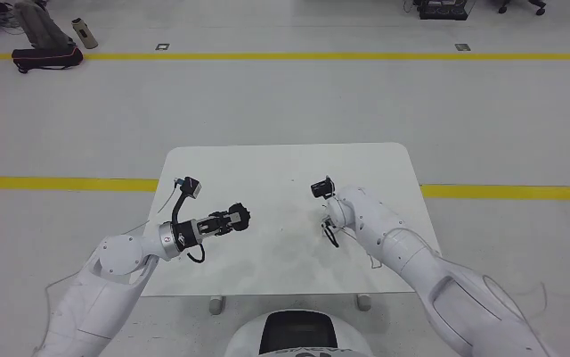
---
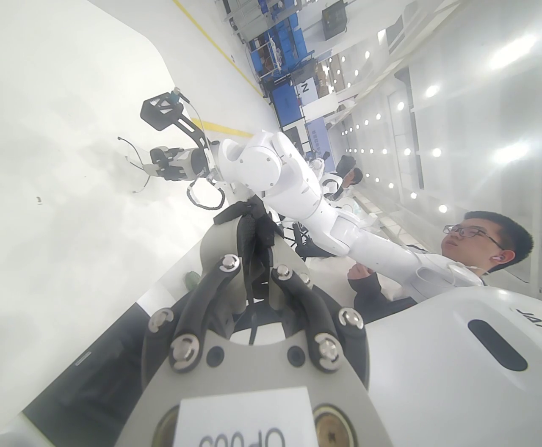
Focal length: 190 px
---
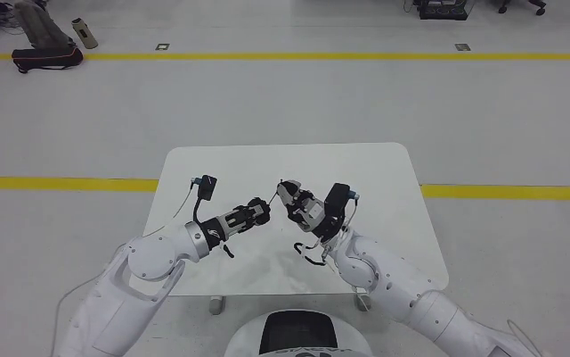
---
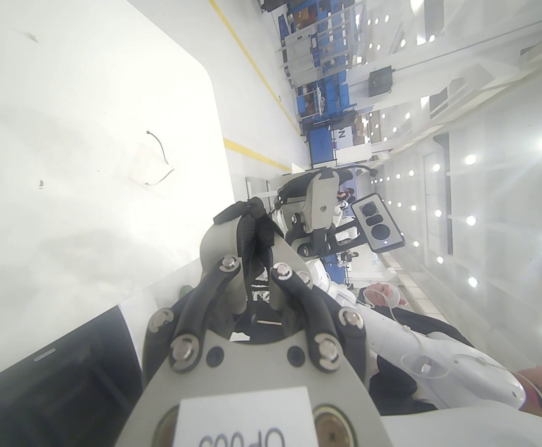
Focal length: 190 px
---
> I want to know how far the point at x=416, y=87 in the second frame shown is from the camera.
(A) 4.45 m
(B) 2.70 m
(A) 4.45 m
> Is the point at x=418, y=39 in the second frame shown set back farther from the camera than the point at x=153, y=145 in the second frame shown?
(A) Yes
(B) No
(A) Yes
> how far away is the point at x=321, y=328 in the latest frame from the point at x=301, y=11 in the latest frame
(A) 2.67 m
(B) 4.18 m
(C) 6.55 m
(C) 6.55 m
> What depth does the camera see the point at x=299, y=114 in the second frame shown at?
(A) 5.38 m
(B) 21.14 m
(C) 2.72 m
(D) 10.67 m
(A) 5.38 m
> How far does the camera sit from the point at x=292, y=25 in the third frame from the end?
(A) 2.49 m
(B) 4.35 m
(B) 4.35 m
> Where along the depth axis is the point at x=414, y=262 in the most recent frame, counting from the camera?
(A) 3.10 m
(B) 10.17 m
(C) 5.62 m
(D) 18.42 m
(C) 5.62 m
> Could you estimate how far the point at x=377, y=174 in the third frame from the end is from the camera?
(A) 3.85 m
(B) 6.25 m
(B) 6.25 m
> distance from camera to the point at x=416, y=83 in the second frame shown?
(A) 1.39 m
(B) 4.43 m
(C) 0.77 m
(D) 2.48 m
(B) 4.43 m
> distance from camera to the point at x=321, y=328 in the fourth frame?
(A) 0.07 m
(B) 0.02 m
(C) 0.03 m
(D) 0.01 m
(A) 0.07 m
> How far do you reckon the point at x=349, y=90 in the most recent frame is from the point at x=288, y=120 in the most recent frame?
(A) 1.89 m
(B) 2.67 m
(A) 1.89 m
